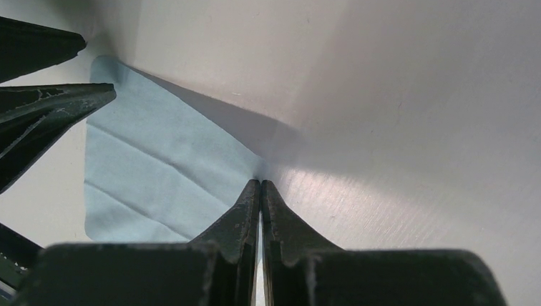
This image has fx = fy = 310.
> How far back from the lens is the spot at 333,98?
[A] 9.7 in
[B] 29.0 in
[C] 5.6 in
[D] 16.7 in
C
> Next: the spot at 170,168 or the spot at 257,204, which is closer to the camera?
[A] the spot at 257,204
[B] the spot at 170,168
A
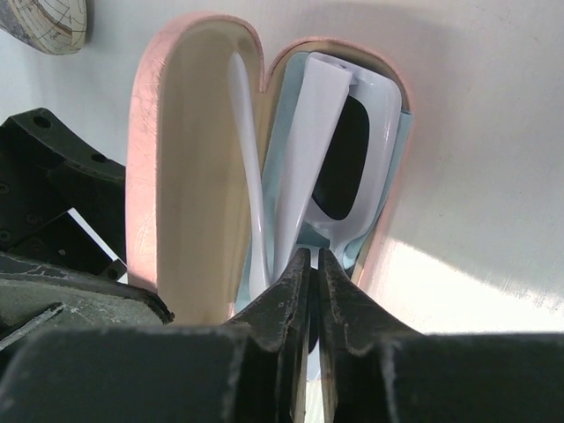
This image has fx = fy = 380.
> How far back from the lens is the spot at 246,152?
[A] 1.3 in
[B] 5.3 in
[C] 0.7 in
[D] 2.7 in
B
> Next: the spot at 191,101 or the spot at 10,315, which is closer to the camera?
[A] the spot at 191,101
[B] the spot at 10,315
A
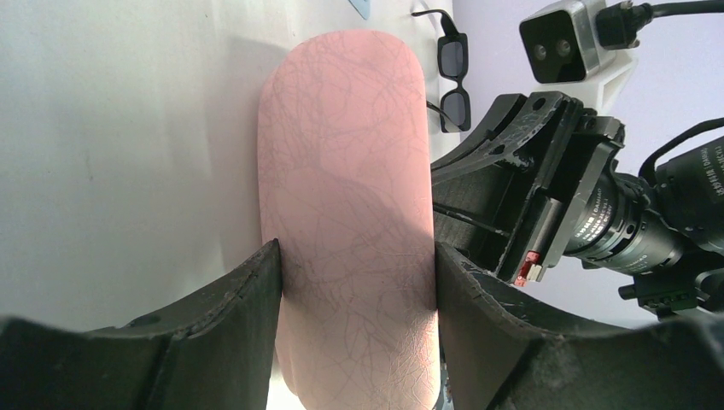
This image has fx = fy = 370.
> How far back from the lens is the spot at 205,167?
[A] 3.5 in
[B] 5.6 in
B
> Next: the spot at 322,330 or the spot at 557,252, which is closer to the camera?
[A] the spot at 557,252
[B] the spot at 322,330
B
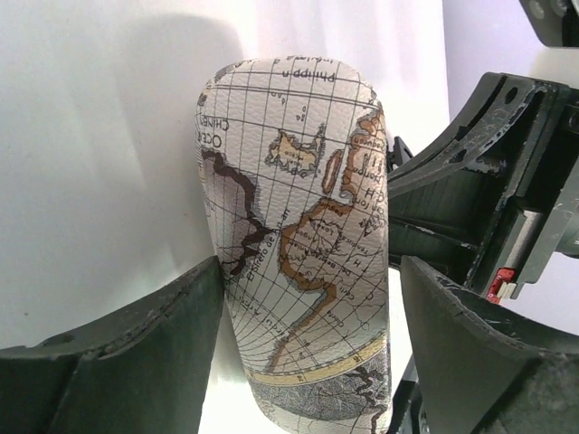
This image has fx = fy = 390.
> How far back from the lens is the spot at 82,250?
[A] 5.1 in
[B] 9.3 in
A
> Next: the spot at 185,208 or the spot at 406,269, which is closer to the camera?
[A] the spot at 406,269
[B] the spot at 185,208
A
